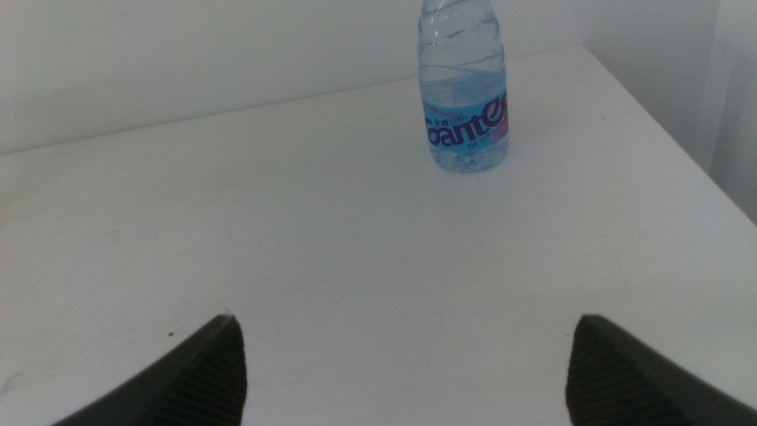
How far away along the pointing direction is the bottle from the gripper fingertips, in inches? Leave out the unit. 11.3
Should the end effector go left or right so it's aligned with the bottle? right
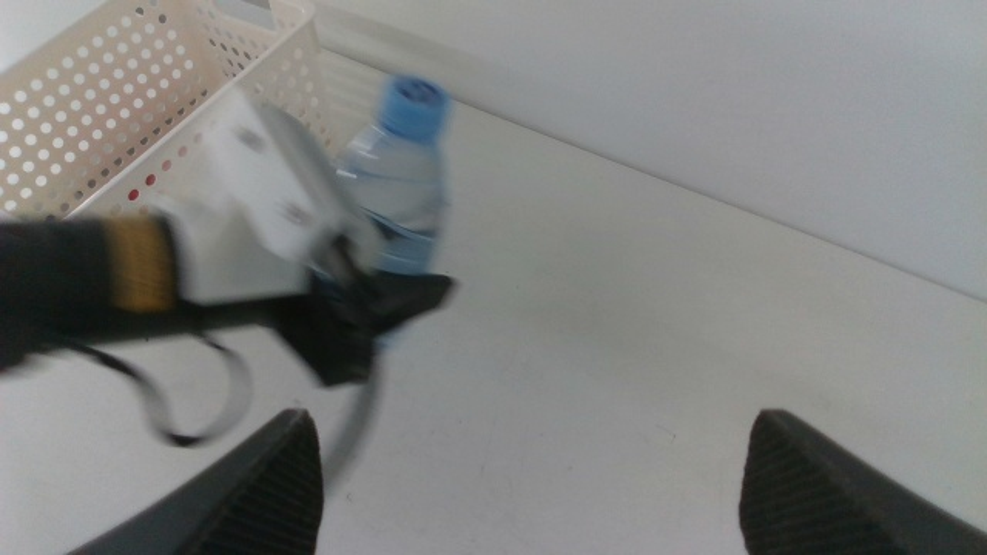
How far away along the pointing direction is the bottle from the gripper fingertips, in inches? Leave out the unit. 10.0
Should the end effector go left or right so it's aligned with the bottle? left
